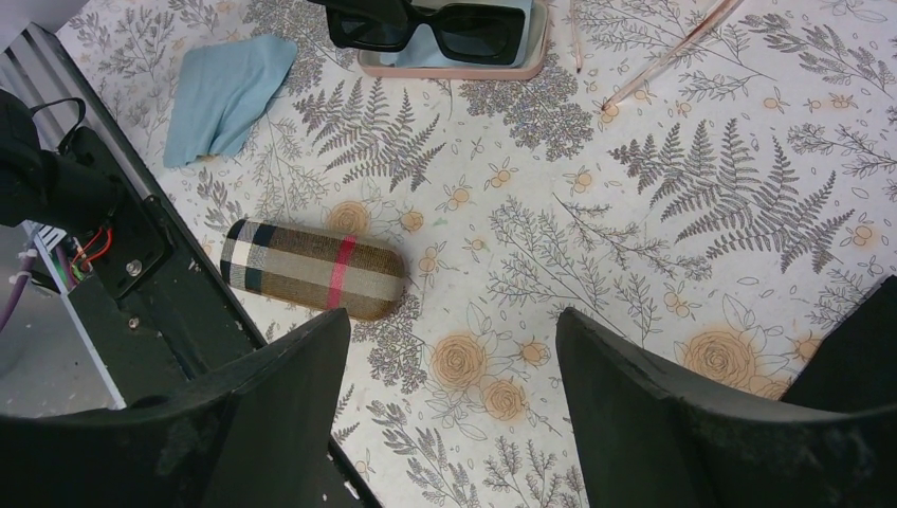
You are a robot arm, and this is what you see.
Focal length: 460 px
Do you know how wide the plaid case @ (x=318, y=269) is?
A) 6 centimeters
B) 32 centimeters
C) 18 centimeters
D) 10 centimeters
A

distance the pink case @ (x=374, y=69) and the light-blue cloth @ (x=232, y=76)
A) 42 centimeters
B) 26 centimeters
C) 16 centimeters
D) 10 centimeters
C

So which is further, the light-blue cloth @ (x=232, y=76) or the plaid case @ (x=318, y=269)?
A) the light-blue cloth
B) the plaid case
A

